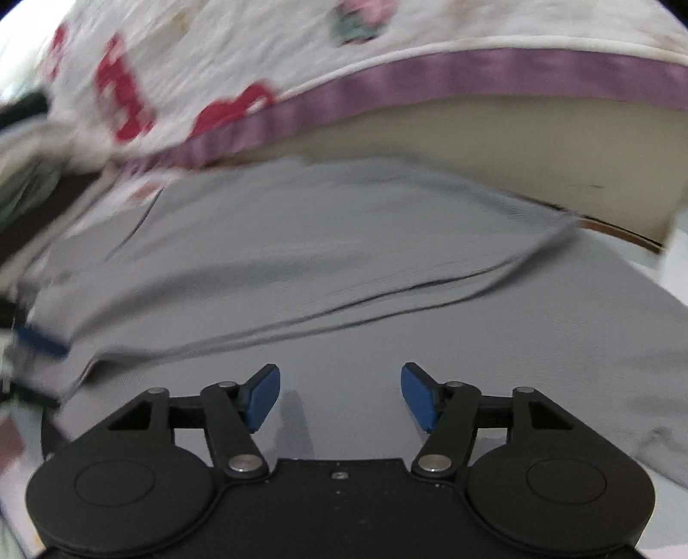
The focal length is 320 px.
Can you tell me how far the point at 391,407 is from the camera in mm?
176

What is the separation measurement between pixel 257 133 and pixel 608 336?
1.458 ft

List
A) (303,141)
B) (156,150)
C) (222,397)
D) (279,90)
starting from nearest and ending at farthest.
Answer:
(222,397) → (279,90) → (303,141) → (156,150)

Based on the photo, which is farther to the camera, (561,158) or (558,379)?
(561,158)

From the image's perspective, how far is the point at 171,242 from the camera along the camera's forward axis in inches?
12.47

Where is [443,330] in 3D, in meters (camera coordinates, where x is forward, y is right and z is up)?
(0.208, 0.070, -0.021)

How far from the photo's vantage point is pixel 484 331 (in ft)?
0.66

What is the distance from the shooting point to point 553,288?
215 mm

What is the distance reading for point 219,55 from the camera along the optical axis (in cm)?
31.1

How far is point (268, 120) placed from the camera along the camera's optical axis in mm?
354

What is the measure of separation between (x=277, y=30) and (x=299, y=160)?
17.1 cm

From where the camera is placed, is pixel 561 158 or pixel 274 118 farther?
pixel 274 118

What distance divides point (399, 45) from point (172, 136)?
1.348ft

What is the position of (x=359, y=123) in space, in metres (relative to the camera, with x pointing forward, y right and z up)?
(0.311, 0.022, 0.190)

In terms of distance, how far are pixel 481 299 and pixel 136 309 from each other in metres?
0.28

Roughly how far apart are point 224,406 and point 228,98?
42.3cm

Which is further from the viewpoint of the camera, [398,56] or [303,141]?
[303,141]

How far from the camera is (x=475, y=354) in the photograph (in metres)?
0.19

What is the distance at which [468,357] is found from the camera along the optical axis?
0.624 ft

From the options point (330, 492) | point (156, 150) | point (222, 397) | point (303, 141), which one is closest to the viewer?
point (330, 492)

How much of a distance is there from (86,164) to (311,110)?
45.6cm

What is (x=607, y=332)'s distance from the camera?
0.18 m

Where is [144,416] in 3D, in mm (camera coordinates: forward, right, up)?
(76, -57, -34)
